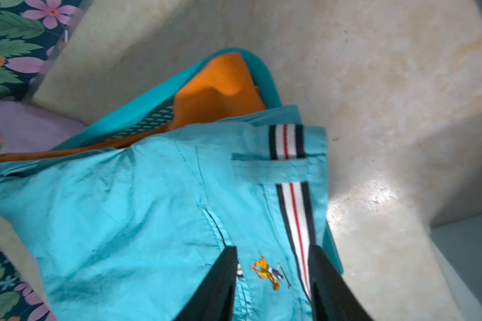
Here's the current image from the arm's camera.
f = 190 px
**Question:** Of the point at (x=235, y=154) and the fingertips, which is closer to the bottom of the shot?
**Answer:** The fingertips.

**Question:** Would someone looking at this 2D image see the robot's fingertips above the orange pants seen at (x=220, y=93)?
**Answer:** No.

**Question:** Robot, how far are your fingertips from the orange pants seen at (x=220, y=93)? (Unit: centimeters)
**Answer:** 10.6 cm.

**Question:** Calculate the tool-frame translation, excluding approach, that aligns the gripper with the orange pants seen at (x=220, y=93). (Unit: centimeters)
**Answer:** 3.3 cm left and 6.1 cm up.

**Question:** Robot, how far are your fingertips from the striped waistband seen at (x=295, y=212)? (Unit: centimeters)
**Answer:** 3.2 cm.

